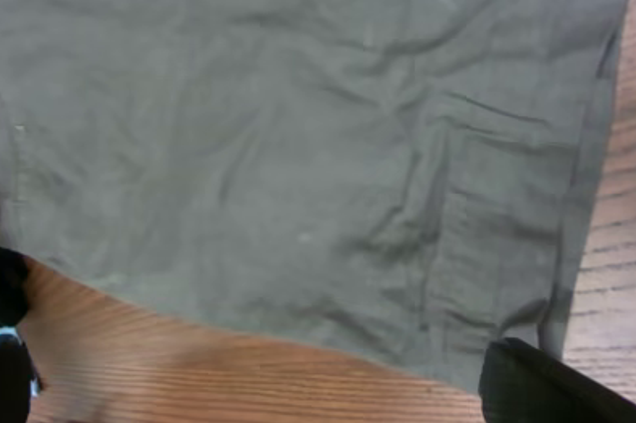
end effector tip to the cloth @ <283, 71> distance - 206 millimetres.
